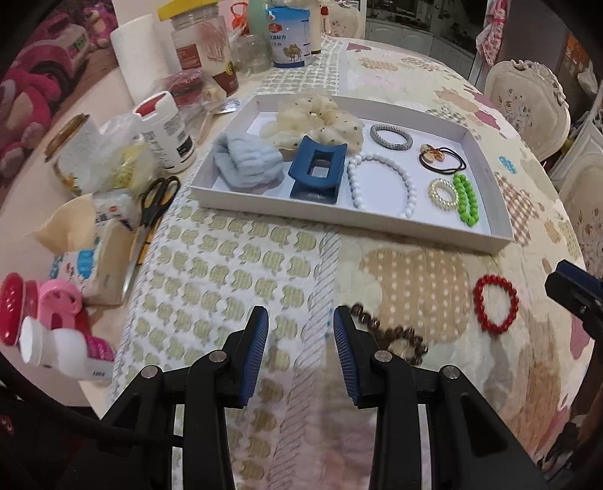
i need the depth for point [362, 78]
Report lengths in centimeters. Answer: 39 centimeters or so.
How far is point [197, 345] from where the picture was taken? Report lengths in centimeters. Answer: The camera is 17 centimeters from point [197, 345].
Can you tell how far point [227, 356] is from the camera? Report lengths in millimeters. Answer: Somewhere near 76 millimeters.
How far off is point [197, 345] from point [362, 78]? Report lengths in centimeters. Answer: ~55 centimeters
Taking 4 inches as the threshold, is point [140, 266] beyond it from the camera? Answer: Yes.
